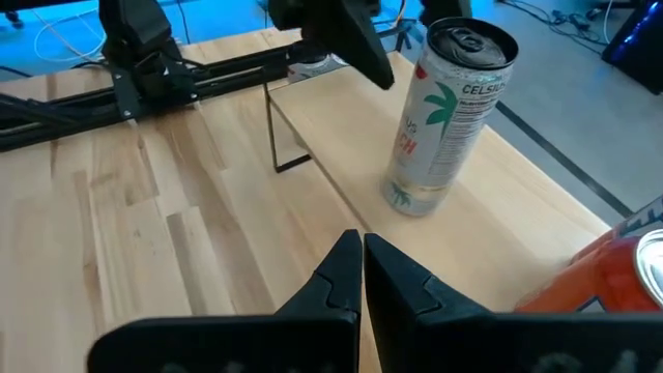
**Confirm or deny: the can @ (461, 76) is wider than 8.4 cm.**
no

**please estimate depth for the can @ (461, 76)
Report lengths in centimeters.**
19.5 cm

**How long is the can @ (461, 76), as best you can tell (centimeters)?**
16.0 cm

